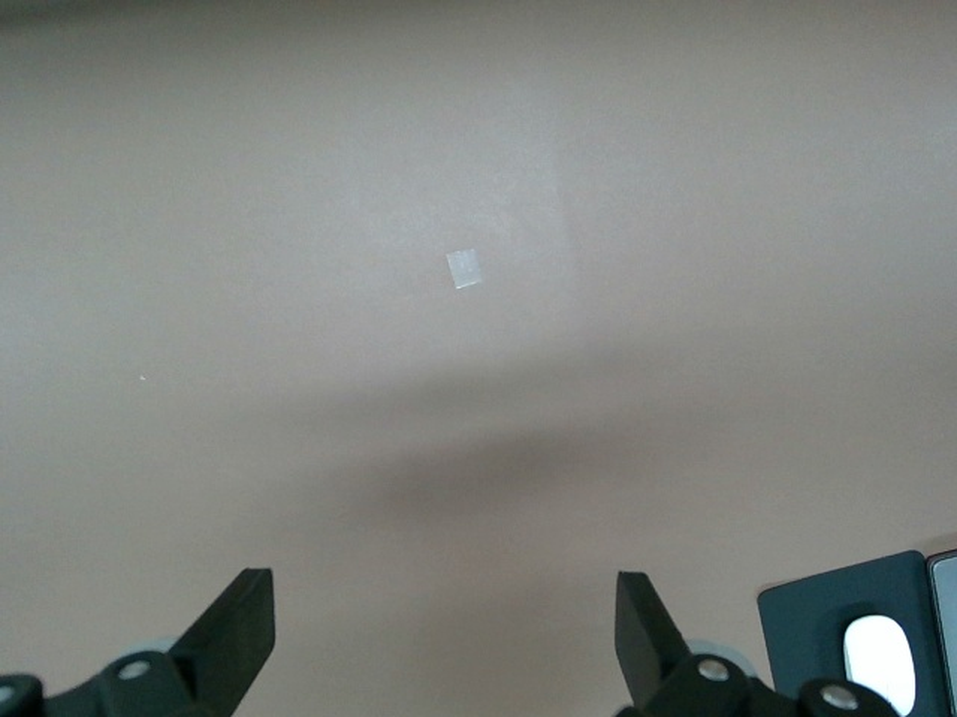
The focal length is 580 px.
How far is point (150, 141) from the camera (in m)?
0.475
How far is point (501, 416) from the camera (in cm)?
51.4
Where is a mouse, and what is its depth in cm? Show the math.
Pixel: (875, 656)
Edge pixels: (847, 670), (912, 663)
Span in the image = sqrt((912 - 847)^2 + (670 - 663)^2) = 65 px
Actual span ≈ 6.2 cm
Depth = focal length * actual span / span in the image = 580 * 6.2 / 65 = 55.3 cm
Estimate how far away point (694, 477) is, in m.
0.526
